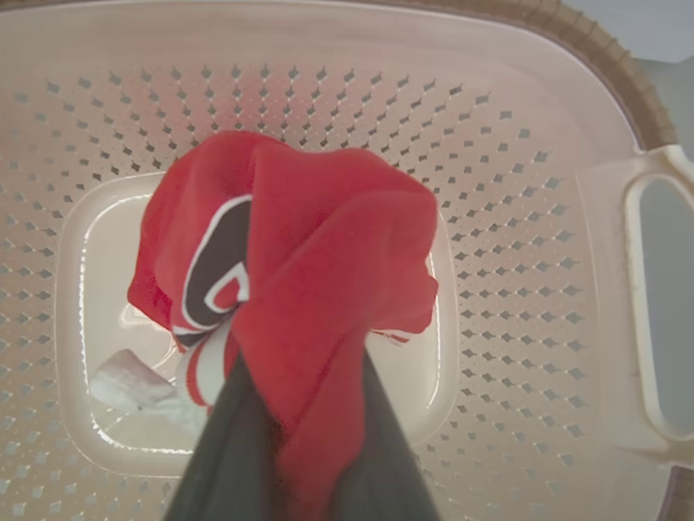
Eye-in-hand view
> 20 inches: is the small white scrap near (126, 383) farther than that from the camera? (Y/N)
N.
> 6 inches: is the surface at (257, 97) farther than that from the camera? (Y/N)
Y.
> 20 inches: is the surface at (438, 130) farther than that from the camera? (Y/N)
N.
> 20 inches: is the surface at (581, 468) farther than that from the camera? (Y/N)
N.
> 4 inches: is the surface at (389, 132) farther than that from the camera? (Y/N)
Y.
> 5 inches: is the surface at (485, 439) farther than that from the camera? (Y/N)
Y.
